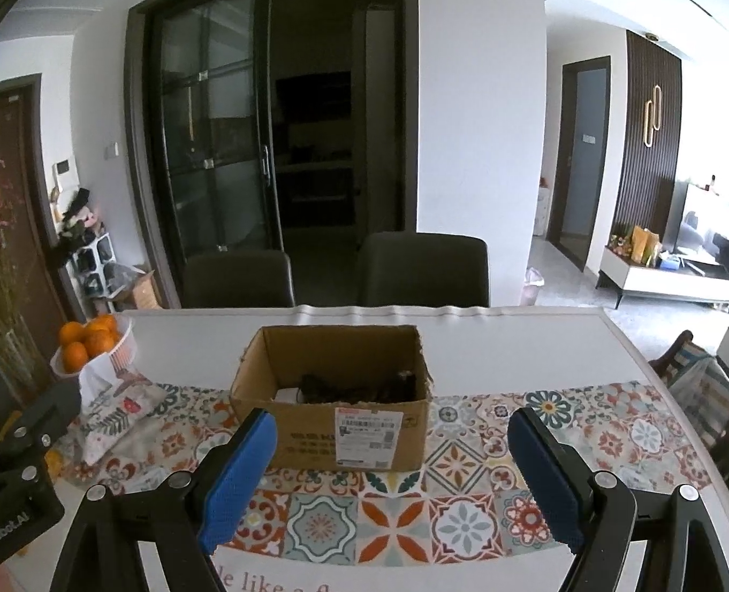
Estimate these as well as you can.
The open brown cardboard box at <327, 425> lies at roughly 0.36 m from the camera.
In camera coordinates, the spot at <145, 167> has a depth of 1.49 m.
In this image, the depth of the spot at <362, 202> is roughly 1.77 m.
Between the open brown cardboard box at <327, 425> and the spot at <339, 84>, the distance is 3.23 m.
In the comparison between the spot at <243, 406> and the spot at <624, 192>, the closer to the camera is the spot at <243, 406>.
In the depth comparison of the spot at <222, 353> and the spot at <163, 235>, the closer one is the spot at <222, 353>.
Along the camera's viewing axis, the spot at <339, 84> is 2.72 m out.
